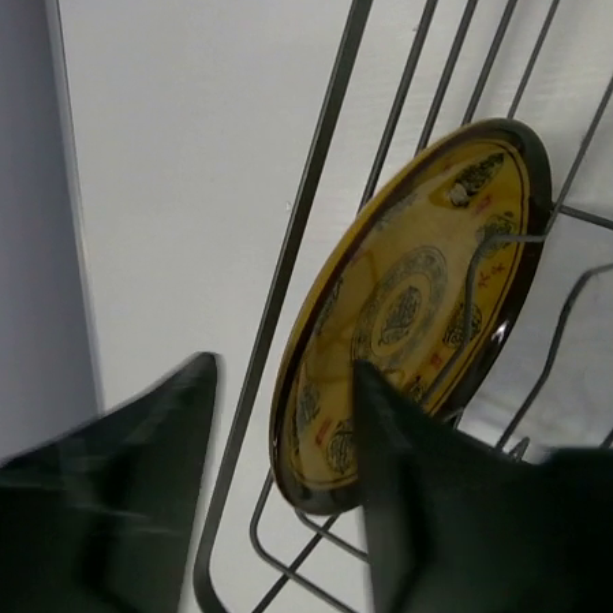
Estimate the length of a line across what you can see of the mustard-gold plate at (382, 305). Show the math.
Actual span ≈ 14.7 cm
Edges: (293, 505), (522, 124)
Span in pixels = √((522 − 293)² + (505 − 124)²) = 445 px
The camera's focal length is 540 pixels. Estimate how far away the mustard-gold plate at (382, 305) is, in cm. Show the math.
Distance from the camera = focal length × actual span ÷ span in pixels = 540 × 14.7 ÷ 445 = 17.8 cm
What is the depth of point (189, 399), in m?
0.121
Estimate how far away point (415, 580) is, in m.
0.067
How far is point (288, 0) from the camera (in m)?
0.265
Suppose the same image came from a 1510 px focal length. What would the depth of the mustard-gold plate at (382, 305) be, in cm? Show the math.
Distance from the camera = focal length × actual span ÷ span in pixels = 1510 × 14.7 ÷ 445 = 49.9 cm
